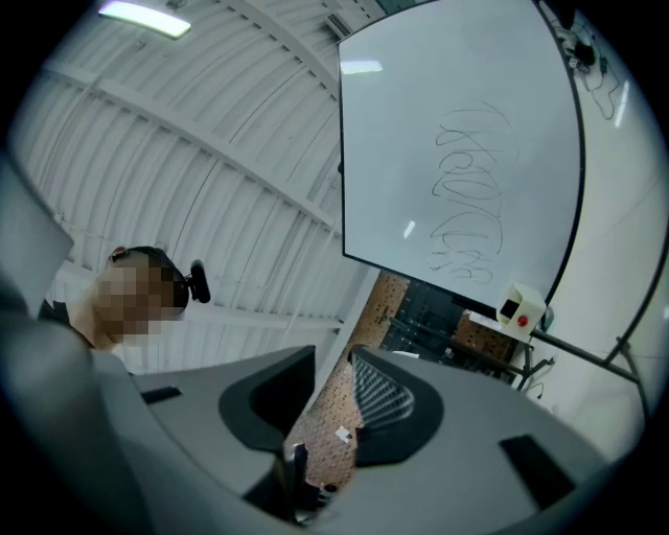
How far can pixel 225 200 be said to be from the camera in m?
1.316

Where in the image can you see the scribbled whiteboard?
(460,136)

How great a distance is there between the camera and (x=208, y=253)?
53.07 inches

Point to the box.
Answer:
[520,309]

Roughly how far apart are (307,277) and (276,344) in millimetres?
1192

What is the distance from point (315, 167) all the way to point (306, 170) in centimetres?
14.7

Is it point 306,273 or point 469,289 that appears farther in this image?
point 306,273

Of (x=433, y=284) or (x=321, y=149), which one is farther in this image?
(x=321, y=149)

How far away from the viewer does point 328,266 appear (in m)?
2.604

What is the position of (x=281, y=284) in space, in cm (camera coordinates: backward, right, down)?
(-206.4, -68.0, 27.6)

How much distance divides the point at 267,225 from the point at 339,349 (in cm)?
270.5

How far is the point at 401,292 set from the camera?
2.555 meters

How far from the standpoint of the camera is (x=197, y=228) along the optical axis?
1.208m

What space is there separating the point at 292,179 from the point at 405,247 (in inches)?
64.87

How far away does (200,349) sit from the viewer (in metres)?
1.443

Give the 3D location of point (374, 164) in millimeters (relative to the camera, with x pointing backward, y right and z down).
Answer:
(-558, 171, -400)

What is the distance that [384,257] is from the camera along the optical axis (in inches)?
26.44

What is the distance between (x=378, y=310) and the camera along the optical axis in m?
2.733

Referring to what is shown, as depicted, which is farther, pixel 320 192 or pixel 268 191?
pixel 320 192
